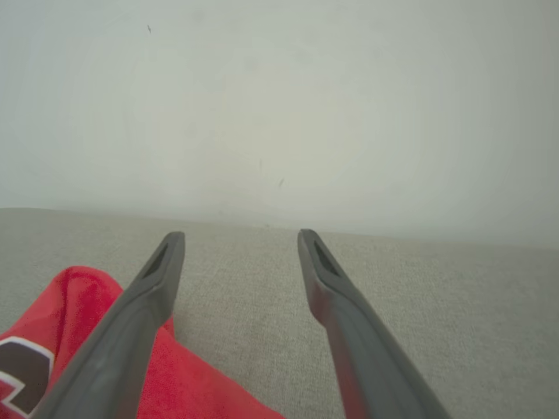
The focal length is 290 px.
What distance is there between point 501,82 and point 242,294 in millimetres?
389

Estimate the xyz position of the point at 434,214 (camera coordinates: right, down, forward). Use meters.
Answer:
(0.236, 0.008, 0.452)

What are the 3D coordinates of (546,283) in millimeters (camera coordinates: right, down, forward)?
(235, 65, 256)

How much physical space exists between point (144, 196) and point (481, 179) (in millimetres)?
570

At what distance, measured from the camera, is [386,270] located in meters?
0.28

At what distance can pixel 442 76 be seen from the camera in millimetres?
371

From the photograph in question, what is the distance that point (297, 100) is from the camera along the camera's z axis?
1.370ft

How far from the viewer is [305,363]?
19.1cm

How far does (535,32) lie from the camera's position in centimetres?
33.2

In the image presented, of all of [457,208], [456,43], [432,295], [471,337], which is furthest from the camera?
[457,208]

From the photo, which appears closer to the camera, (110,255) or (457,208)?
(110,255)

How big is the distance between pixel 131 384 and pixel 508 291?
0.30 meters

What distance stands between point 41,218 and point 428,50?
60.1 cm

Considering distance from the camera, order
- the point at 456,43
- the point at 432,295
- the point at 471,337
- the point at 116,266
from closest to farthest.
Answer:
the point at 471,337, the point at 432,295, the point at 116,266, the point at 456,43

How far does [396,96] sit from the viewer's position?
391mm

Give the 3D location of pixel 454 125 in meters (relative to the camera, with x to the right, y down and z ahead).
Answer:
(0.226, -0.108, 0.392)

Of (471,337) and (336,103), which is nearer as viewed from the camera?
(471,337)

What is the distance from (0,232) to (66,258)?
0.18 metres

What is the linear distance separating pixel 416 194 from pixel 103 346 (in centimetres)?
45.8

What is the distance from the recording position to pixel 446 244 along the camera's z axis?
31.4 cm

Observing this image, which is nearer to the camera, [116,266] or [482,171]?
[116,266]

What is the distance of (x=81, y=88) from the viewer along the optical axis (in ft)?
1.55

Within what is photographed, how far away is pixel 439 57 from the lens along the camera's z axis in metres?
0.36
